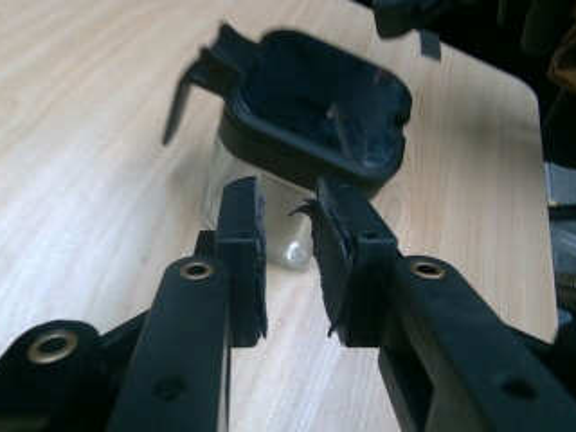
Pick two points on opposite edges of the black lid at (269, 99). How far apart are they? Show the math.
True size ≈ 10.0 cm
Endpoints: (187, 72), (404, 143)
Size in the image = √((404 − 187)² + (143 − 72)²) = 228 px
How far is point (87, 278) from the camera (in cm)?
18.6
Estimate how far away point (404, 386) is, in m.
0.070
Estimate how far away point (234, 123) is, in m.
0.148
